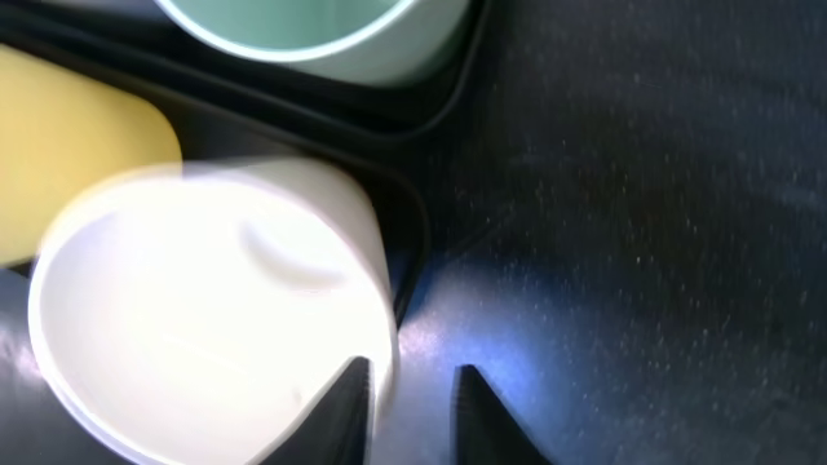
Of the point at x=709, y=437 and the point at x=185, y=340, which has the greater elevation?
the point at x=185, y=340
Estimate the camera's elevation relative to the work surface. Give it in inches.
6.1 inches
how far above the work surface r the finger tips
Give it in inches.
2.5 inches
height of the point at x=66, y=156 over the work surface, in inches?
2.1 inches
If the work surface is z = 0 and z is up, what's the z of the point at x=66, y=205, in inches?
2.1 inches
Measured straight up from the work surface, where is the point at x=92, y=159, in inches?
1.8 inches
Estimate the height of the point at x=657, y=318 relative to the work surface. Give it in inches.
0.0 inches
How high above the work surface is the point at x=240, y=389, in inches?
2.4 inches
